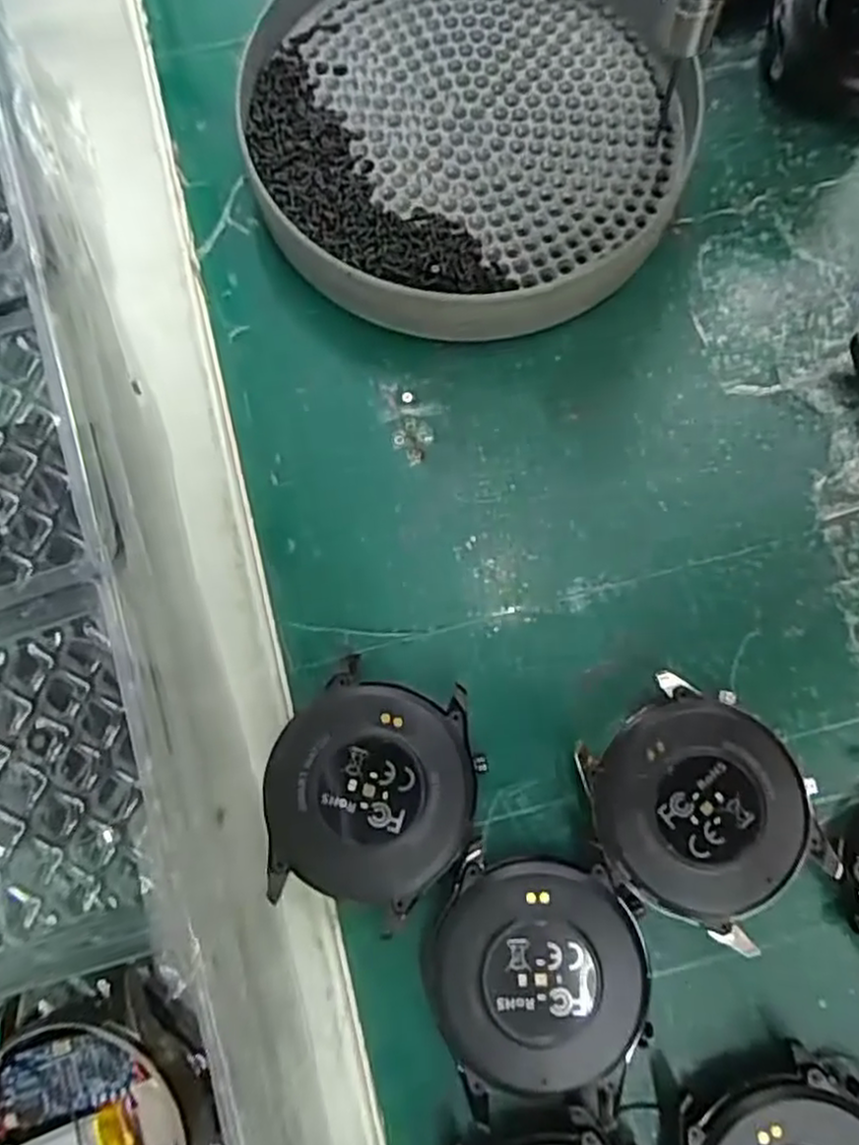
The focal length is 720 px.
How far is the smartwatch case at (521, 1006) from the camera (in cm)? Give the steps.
Edges: (536, 858), (536, 1102)
Physical span ≈ 5.0 cm
Apparent span = 1102 − 858 = 244 px
Depth = focal length × physical span ÷ apparent span = 720 × 5.0 ÷ 244 = 14.8 cm
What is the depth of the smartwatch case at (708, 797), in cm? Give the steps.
Edges: (654, 680), (840, 866)
Physical span ≈ 5.7 cm
Apparent span = √((840 − 654)² + (866 − 680)²) = 263 px
Depth = focal length × physical span ÷ apparent span = 720 × 5.7 ÷ 263 = 15.6 cm
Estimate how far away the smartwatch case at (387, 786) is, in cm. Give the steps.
Edges: (355, 654), (355, 903)
Physical span ≈ 5.4 cm
Apparent span = 903 − 654 = 249 px
Depth = focal length × physical span ÷ apparent span = 720 × 5.4 ÷ 249 = 15.6 cm
